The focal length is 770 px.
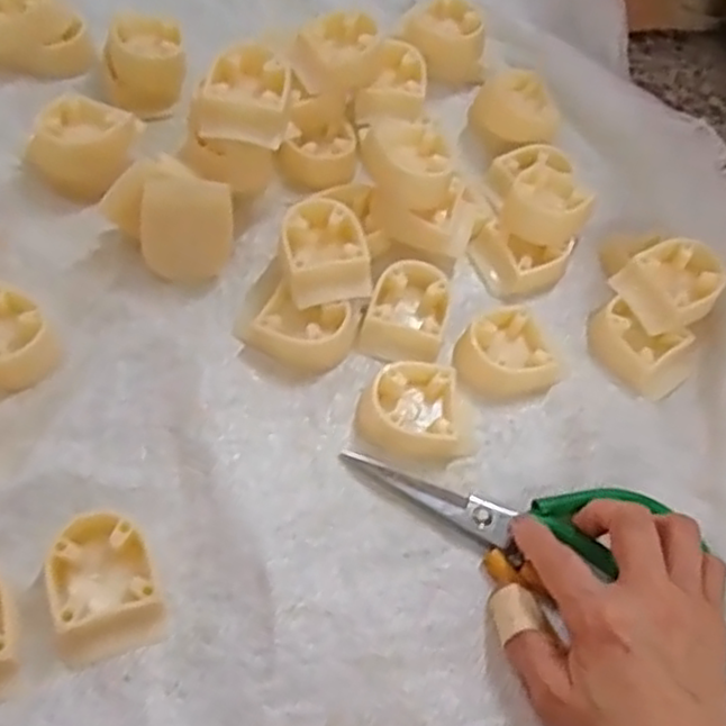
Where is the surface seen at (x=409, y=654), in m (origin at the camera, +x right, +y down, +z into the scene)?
(0.021, 0.134, 0.351)

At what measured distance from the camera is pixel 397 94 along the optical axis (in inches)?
20.03

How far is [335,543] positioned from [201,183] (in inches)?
7.74

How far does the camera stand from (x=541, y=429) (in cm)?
42.7

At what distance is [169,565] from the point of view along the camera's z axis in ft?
1.176

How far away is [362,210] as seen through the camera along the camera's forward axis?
47.6 cm

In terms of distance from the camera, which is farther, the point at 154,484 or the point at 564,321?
the point at 564,321

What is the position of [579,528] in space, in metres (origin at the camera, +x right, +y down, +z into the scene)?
(0.110, 0.084, 0.389)

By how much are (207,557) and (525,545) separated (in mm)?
151

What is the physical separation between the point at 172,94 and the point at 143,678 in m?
0.366

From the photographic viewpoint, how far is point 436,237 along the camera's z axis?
45.7 cm

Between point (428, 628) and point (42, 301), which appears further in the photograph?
point (42, 301)

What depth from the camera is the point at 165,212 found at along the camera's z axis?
403 millimetres

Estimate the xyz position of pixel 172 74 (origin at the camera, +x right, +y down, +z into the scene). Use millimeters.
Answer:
(-126, -190, 506)

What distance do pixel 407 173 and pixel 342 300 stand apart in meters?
0.084

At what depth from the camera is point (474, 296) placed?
1.557ft

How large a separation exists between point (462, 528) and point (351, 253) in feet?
0.528

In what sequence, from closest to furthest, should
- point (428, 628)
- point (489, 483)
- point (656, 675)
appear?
point (656, 675)
point (428, 628)
point (489, 483)

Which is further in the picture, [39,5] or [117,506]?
[39,5]

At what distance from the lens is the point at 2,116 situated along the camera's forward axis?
507 millimetres

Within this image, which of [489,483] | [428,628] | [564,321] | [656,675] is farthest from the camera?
[564,321]

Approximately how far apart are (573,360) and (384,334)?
11.7 cm

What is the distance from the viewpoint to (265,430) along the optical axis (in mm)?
398
